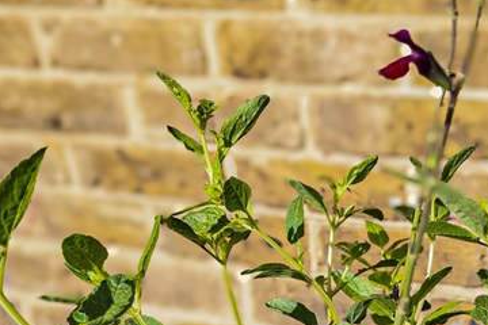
- depth of the dark purple flower located at [416, 62]
Use mm.
- Roughly 617 mm.
- Longest visible extent of the dark purple flower located at [416, 62]? Use mm.
- Roughly 36 mm.
